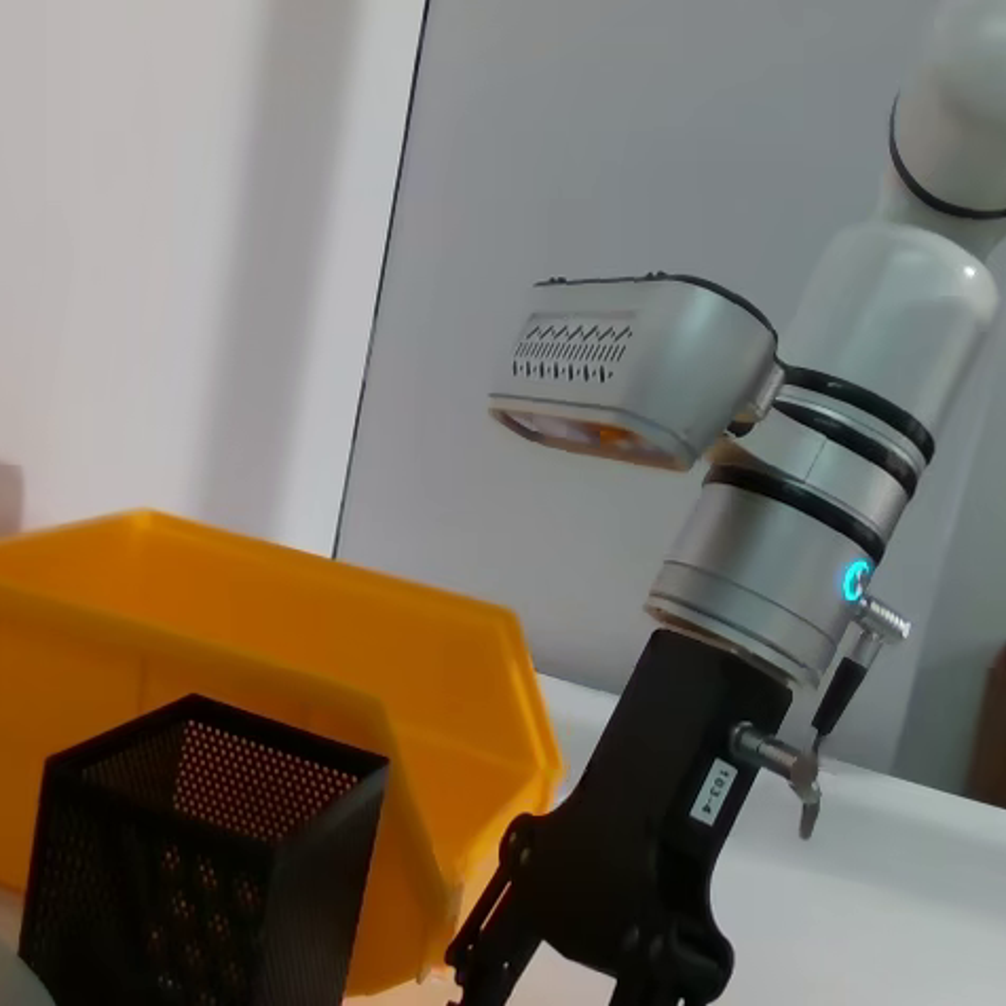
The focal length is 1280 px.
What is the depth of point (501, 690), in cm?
54.2
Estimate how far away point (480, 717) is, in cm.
54.6
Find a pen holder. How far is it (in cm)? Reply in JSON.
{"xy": [195, 859], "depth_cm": 33.6}
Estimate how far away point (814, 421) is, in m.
0.38
